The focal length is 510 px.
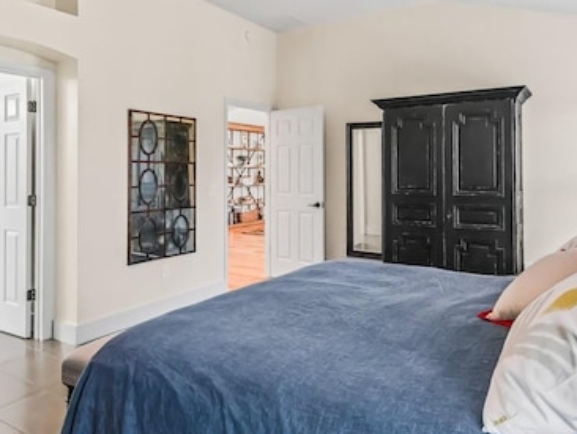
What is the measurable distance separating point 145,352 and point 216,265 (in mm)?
3622

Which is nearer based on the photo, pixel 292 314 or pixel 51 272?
pixel 292 314

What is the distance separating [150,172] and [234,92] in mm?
1397

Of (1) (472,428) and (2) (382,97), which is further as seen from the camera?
(2) (382,97)

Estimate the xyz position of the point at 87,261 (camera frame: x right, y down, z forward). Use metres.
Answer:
(-1.54, 0.33, 4.02)

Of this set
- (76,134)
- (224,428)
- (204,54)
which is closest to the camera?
(224,428)

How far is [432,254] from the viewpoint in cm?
433

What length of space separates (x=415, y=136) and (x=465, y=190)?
25.2 inches

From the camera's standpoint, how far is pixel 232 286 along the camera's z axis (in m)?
5.88

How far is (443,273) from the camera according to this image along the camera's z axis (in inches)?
104

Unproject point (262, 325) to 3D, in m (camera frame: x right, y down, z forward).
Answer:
(-0.09, 0.37, 1.77)

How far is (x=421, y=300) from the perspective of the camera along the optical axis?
209cm

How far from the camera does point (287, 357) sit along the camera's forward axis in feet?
4.90

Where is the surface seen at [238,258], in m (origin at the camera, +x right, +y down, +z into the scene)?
(-0.73, 0.59, 7.69)

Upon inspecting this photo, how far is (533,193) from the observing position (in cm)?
448

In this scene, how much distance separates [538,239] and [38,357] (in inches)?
164

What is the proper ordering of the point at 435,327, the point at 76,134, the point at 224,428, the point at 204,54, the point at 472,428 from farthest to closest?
the point at 204,54, the point at 76,134, the point at 435,327, the point at 224,428, the point at 472,428

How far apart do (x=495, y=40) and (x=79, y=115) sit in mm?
3708

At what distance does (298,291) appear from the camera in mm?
2250

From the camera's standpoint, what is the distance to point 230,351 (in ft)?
5.13

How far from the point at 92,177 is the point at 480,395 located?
11.5 ft

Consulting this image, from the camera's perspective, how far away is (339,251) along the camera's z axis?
18.3 ft

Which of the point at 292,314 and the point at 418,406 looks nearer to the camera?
the point at 418,406
